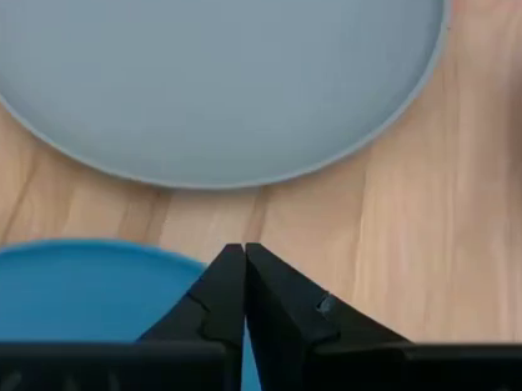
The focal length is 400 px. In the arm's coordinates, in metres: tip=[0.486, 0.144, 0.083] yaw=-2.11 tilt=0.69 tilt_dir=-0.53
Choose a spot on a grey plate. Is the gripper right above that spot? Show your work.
Grey plate: at (201, 63)
Spot straight below the gripper: (226, 287)
Offset right in the image ≈ -0.012 m
Offset up in the image ≈ 0.113 m
Image right, in the arm's axes = (cos(yaw), sin(yaw)) = (cos(-2.11), sin(-2.11)) = (-0.513, -0.858)
Image up, in the arm's axes = (-sin(yaw), cos(yaw)) = (0.858, -0.513)
Move = offset right * image right + offset up * image up = -0.012 * (-0.513, -0.858) + 0.113 * (0.858, -0.513) = (0.103, -0.048) m
Target = tip + move = (0.486, 0.144) + (0.103, -0.048) = (0.589, 0.096) m
Length of the move = sqrt(0.103^2 + (-0.048)^2) = 0.114 m
Lined up (within 0.02 m)? 0.114 >= 0.02, so no
